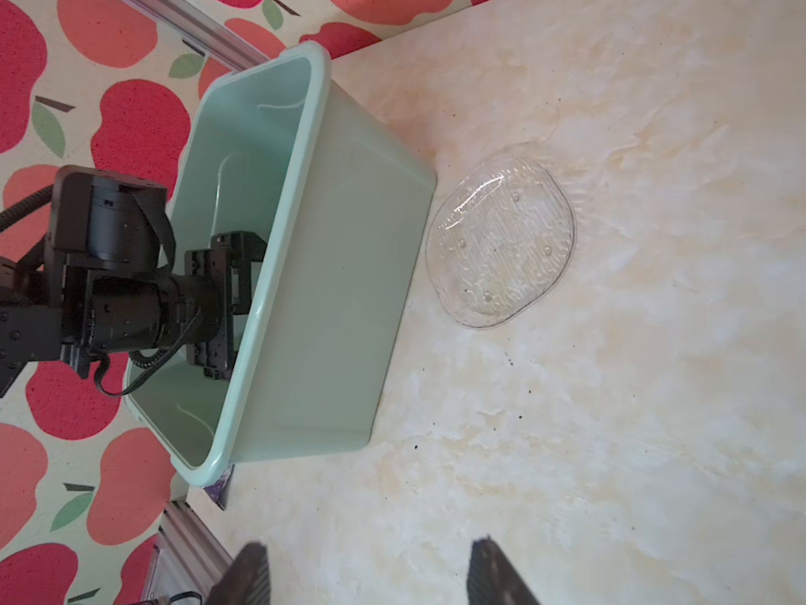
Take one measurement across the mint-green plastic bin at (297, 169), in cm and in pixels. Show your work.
True size: about 30.2 cm
Edges: (231, 463), (332, 83)
Size in pixels = sqrt((332 - 231)^2 + (463 - 83)^2) = 393 px
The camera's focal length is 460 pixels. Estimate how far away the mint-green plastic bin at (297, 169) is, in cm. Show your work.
Depth = focal length * true size / size in pixels = 460 * 30.2 / 393 = 35.3 cm
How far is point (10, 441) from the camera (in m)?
0.646
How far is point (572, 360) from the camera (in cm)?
36.9
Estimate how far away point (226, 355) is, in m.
0.401
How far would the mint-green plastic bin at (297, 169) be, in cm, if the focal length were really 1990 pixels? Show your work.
Depth = focal length * true size / size in pixels = 1990 * 30.2 / 393 = 152.9 cm
